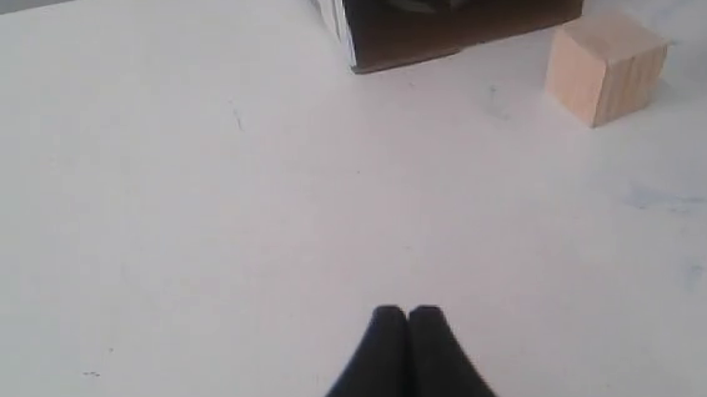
Distance from the cube at [605, 69] to the box at [375, 1]? Answer in a sentence. From the box to the cube it is 197 millimeters.
I need the width of the cube. Answer in a sentence. Measured across, the cube comes to 89 millimeters.
